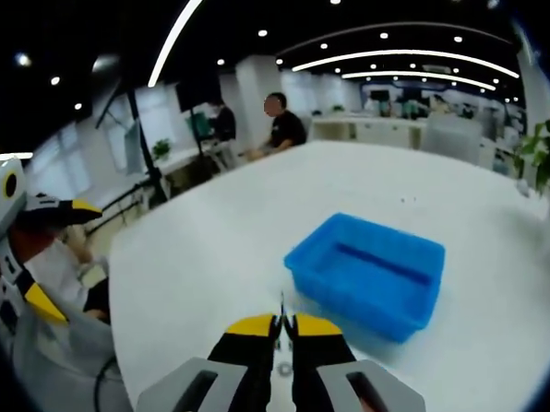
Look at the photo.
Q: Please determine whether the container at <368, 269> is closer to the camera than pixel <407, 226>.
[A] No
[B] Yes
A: B
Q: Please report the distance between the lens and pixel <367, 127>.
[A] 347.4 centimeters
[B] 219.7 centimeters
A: B
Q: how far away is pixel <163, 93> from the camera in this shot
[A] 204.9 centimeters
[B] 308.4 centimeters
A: B
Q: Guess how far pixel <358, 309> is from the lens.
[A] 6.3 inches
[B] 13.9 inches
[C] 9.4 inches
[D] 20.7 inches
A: A
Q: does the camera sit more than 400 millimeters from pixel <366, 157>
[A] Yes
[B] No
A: A
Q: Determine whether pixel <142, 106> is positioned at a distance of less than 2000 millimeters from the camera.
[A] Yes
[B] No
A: B
